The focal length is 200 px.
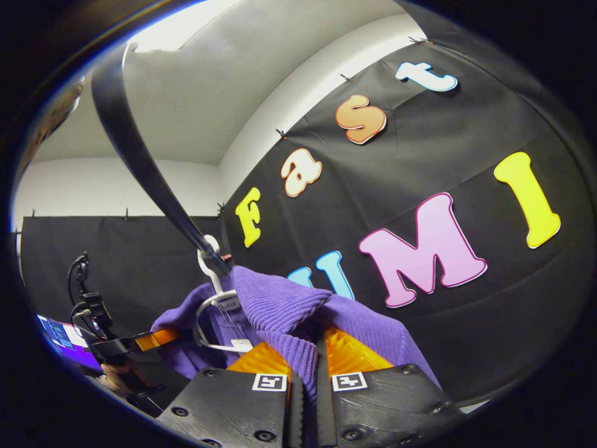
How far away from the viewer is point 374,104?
23.98 inches

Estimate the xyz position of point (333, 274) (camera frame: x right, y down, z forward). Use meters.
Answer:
(0.123, 0.206, 0.686)

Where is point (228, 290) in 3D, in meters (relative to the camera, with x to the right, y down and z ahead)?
(-0.087, 0.092, 0.223)

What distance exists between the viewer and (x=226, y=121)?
1.859 m

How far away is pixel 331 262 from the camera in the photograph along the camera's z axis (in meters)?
0.695

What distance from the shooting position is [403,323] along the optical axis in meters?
0.477

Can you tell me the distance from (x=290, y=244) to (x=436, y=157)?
2.247ft

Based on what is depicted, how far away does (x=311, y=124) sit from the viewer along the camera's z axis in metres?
0.848

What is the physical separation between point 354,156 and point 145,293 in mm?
1365

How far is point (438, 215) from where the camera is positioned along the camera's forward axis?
17.22 inches

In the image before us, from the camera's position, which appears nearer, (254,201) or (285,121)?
(254,201)

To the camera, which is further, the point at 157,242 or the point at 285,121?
the point at 285,121

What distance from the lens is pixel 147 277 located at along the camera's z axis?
0.923 meters

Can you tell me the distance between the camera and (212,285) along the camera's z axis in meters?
0.228

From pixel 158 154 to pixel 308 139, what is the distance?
2.119m

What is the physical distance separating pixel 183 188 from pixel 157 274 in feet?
4.567

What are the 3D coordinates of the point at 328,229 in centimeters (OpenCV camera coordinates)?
(10.9, 2.2, 72.7)

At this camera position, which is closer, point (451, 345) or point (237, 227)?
point (451, 345)

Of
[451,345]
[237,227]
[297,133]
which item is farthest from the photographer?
[237,227]

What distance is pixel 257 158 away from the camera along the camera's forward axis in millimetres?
1681

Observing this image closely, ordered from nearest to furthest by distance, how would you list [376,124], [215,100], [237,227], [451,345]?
[451,345] → [376,124] → [237,227] → [215,100]

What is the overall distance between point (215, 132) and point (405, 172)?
2.190m

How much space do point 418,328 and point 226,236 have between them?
1279 millimetres
